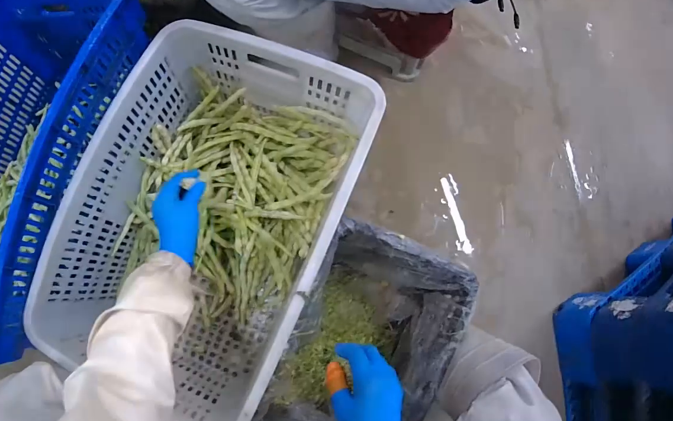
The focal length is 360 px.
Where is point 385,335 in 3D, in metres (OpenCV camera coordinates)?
(0.105, 0.253, 0.713)

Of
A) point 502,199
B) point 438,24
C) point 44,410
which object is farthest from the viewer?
point 502,199

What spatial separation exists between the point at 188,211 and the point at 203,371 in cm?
37.2

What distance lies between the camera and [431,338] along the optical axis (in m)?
0.585

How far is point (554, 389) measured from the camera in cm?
72.2

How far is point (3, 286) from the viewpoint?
32.8 centimetres

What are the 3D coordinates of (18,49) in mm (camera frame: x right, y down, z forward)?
(-786, -458, 597)

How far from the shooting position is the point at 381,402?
34.7 cm

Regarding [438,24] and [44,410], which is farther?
[438,24]

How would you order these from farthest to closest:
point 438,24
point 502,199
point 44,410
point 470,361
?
point 502,199
point 438,24
point 470,361
point 44,410

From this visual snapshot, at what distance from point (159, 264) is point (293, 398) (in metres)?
0.415

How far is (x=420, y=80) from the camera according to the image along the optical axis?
2.799ft

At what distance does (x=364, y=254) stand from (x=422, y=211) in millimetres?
226

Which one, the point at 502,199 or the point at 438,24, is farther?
the point at 502,199

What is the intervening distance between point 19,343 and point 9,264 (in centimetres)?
13.1

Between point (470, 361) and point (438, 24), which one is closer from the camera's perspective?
point (470, 361)

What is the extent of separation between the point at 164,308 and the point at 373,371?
24.6 centimetres

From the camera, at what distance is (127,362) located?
0.290 metres

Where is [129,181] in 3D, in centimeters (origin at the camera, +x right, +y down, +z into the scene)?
(-37.1, -6.3, 58.3)

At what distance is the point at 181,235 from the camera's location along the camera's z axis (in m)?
0.424

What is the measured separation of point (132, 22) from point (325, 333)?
671 millimetres

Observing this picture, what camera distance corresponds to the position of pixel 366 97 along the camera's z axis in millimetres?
537

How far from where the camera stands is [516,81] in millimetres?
864
